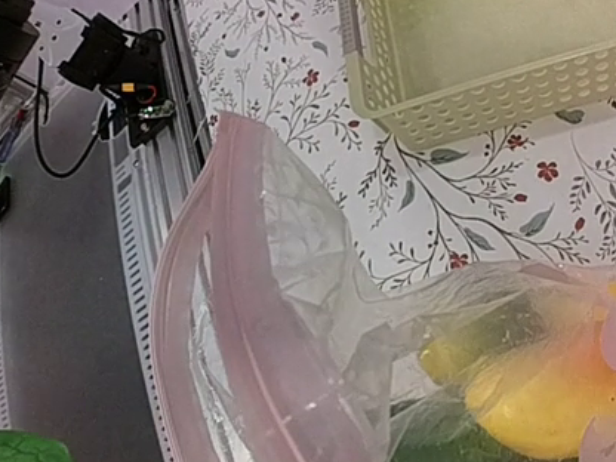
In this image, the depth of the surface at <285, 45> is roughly 52.9 cm.
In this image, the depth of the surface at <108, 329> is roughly 55.1 cm.
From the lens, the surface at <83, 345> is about 57.1 cm away.
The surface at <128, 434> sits 49.2 cm from the camera.
